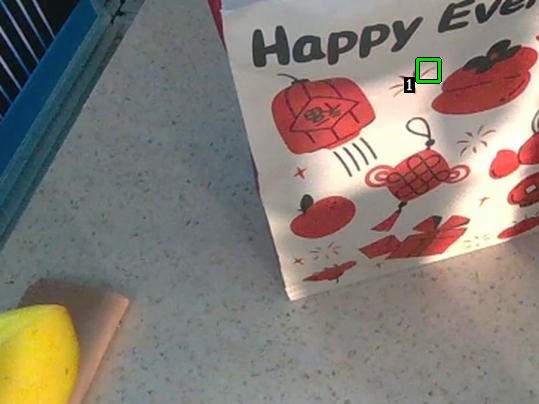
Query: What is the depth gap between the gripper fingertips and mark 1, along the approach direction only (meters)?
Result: 0.175 m
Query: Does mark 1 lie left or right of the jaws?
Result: right
